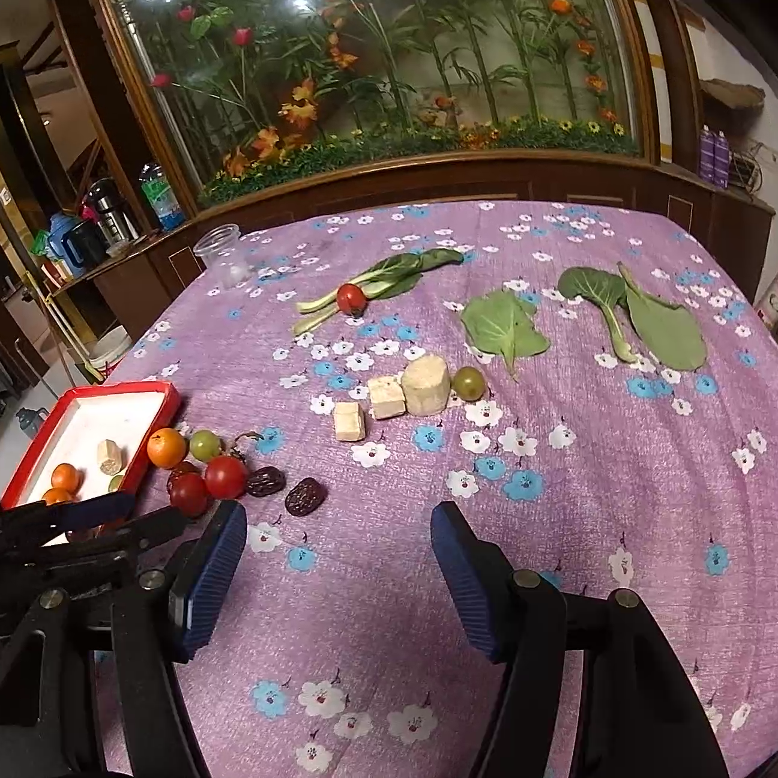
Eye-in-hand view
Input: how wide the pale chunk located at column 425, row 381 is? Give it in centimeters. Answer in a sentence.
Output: I'd estimate 3 cm.
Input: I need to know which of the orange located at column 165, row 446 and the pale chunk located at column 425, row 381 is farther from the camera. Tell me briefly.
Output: The orange.
